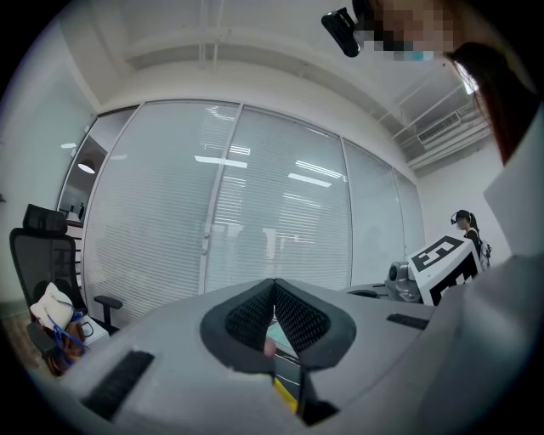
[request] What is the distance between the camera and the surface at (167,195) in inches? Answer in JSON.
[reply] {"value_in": 26.7}
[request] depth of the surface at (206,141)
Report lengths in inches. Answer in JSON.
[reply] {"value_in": 32.0}
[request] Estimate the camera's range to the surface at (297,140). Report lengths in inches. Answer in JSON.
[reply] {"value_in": 40.3}
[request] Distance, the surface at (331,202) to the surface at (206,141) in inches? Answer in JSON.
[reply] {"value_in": 42.4}
